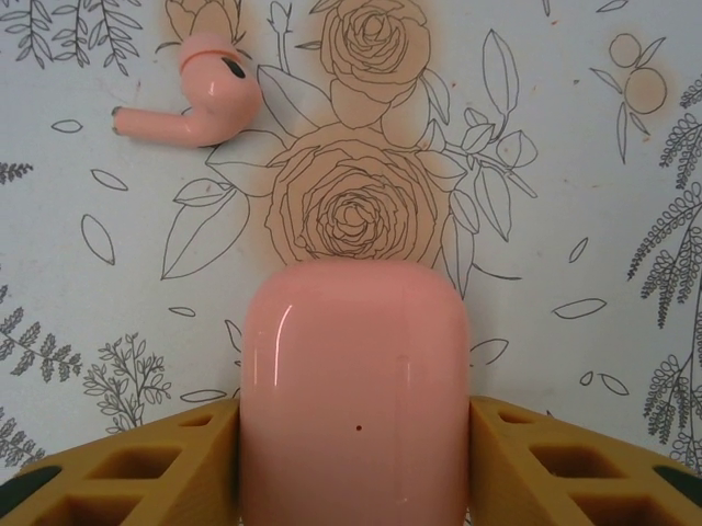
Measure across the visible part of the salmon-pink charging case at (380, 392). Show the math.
Actual size ≈ 4.3 cm
Endpoints: (240, 392), (467, 392)
Size in pixels = 467 - 240 = 227 px
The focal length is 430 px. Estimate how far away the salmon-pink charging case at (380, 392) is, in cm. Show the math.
Depth = focal length · actual size / size in pixels = 430 · 4.3 / 227 = 8.1 cm
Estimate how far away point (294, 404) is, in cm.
7.8
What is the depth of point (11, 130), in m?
0.096
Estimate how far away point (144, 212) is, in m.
0.097
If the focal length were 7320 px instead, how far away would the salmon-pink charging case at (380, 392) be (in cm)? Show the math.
Depth = focal length · actual size / size in pixels = 7320 · 4.3 / 227 = 138.7 cm
